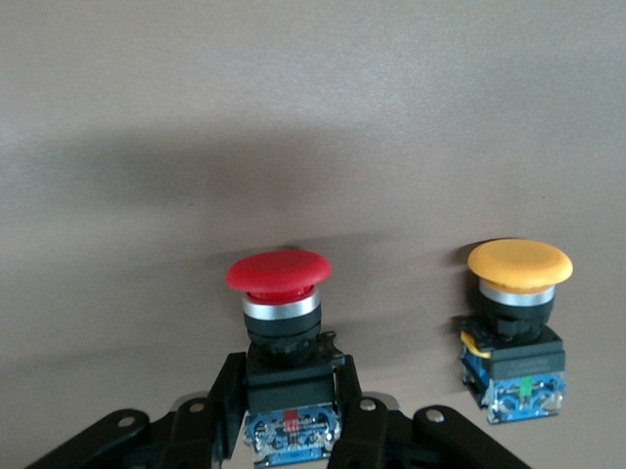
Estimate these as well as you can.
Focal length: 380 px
1. How far is the red-capped button from me, looking through this camera? Answer "None" if you can't see it.
13.6 cm
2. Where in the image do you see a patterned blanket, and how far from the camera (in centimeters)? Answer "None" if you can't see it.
None
3. i need the depth for pixel (300, 102)
15.1 cm
